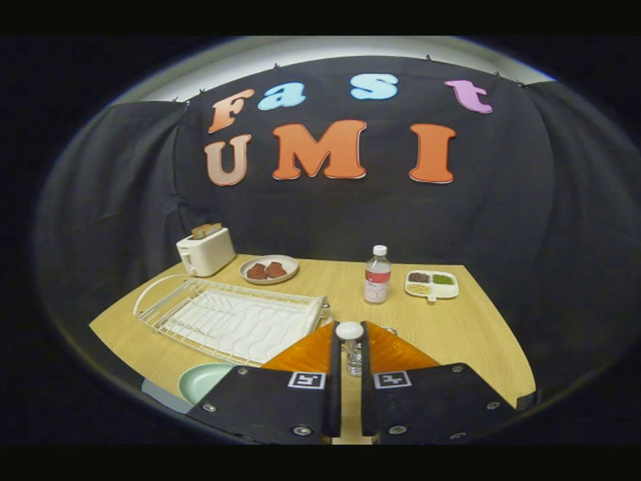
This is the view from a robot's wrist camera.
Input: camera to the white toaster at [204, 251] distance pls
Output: 26.1in.
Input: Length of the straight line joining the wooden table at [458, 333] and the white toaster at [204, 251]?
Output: 30.7in.
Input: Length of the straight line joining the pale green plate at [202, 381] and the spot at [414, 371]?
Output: 16.5in.
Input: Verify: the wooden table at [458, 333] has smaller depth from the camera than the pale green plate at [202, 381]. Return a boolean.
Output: False
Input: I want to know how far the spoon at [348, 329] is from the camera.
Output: 4.7in.
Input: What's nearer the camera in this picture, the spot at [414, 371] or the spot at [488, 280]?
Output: The spot at [414, 371].
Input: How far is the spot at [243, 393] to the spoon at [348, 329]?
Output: 3.0in.
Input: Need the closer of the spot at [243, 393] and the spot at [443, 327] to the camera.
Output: The spot at [243, 393].
